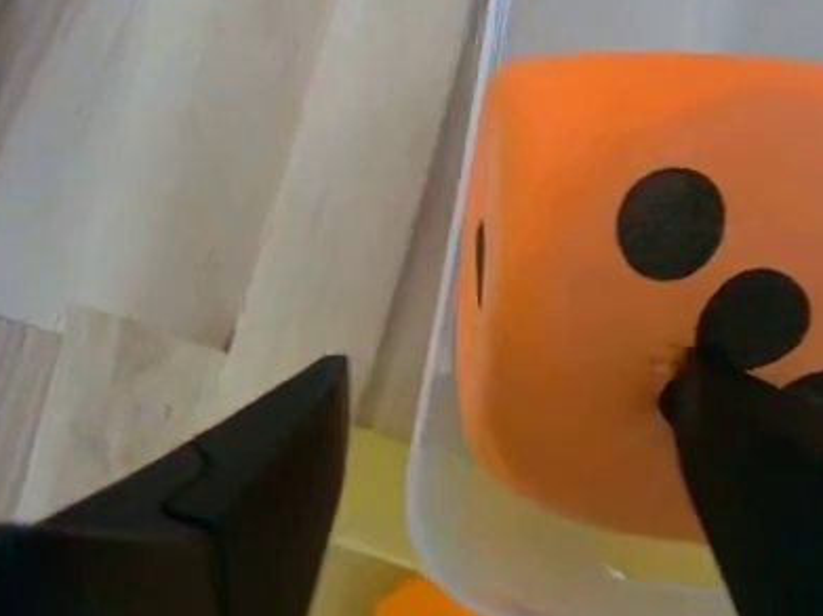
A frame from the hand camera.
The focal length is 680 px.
### Looking at the image, does the orange dice at x=727, y=200 sit to the right of the end effector?
Yes.

